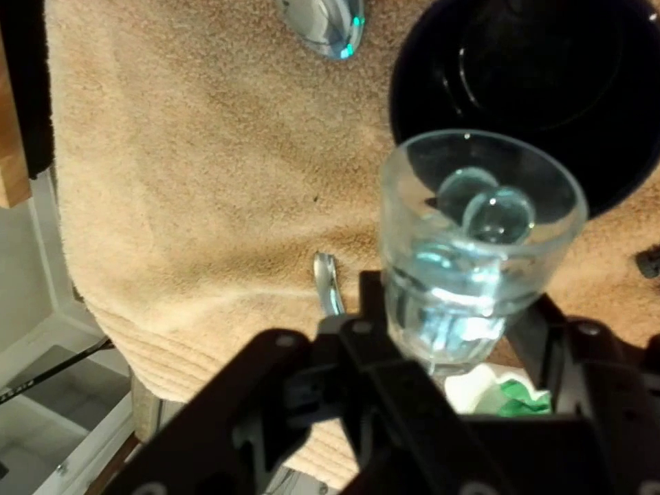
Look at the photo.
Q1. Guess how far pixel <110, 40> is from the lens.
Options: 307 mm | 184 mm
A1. 307 mm

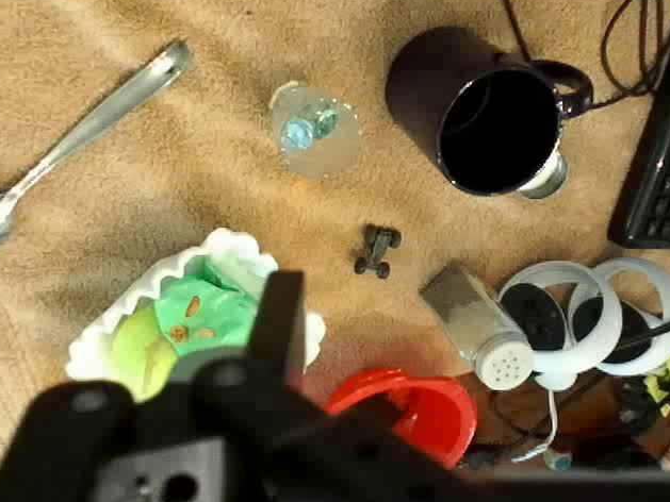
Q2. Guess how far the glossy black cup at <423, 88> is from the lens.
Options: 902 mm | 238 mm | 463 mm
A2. 463 mm

